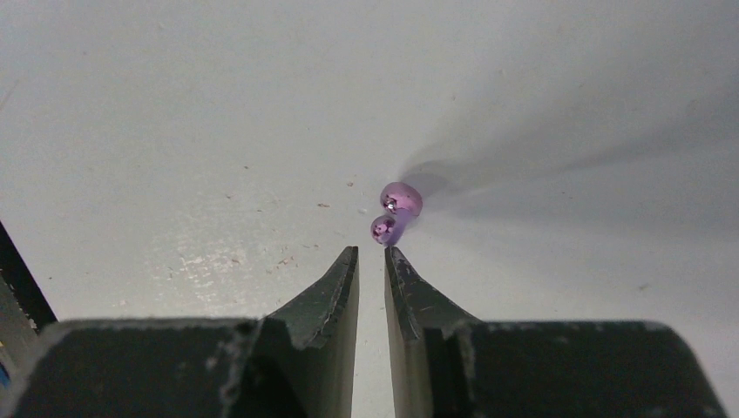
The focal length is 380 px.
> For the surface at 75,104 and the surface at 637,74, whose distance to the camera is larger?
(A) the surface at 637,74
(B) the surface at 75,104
B
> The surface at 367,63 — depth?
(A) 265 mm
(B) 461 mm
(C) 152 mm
C
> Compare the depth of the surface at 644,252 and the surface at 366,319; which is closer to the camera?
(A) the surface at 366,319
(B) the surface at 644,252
B
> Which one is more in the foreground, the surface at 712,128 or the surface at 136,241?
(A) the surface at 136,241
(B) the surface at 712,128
B
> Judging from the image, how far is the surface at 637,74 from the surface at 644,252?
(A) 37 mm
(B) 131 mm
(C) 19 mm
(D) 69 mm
D
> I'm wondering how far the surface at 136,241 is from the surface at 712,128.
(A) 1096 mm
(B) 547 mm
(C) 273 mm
C
